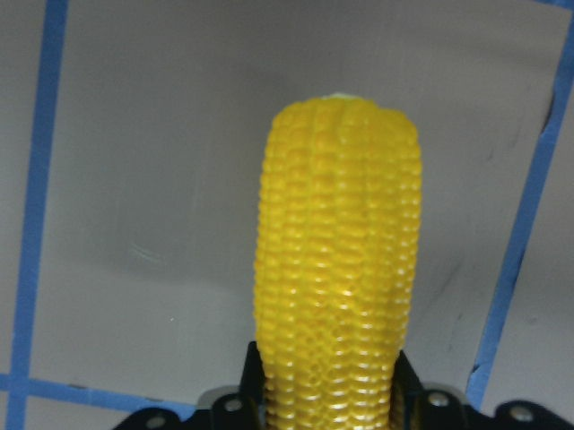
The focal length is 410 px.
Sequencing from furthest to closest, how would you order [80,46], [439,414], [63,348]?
[63,348] > [80,46] > [439,414]

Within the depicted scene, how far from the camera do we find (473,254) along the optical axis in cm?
21.0

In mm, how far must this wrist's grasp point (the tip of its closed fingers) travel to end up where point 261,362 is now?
32

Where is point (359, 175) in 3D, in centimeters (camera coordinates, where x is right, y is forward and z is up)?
(1.9, 11.6, 1.1)

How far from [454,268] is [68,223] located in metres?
0.191

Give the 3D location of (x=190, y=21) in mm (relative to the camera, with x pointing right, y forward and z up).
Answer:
(-45, 187, 87)

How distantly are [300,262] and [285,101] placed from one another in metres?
0.100

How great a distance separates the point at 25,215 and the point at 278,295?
0.146m

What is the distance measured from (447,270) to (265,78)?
130 mm

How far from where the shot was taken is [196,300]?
0.679 ft

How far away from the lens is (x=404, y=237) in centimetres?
12.2

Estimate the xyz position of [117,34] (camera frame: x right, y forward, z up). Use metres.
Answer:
(-0.078, 0.186, 0.081)

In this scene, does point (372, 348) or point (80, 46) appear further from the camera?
point (80, 46)

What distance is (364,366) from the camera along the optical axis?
120mm

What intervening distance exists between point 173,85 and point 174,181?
4.4cm

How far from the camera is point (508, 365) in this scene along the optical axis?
0.220 meters

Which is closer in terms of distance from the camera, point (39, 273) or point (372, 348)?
point (372, 348)

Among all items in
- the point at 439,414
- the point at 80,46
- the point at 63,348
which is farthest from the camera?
the point at 63,348

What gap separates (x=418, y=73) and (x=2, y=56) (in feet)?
0.624

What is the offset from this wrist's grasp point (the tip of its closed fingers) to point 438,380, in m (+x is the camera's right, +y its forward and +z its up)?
(0.066, 0.059, -0.030)

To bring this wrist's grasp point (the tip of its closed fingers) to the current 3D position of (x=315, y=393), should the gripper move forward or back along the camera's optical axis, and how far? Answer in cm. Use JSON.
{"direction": "back", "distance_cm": 3.8}

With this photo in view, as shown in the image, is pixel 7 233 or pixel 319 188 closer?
pixel 319 188

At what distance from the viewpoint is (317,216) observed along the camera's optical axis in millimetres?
118

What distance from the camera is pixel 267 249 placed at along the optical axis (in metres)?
0.126

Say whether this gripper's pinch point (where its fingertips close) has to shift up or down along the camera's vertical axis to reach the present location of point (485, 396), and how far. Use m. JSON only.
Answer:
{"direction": "down", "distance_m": 0.039}

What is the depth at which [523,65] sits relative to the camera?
19.6 cm

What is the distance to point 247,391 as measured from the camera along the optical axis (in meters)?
0.121
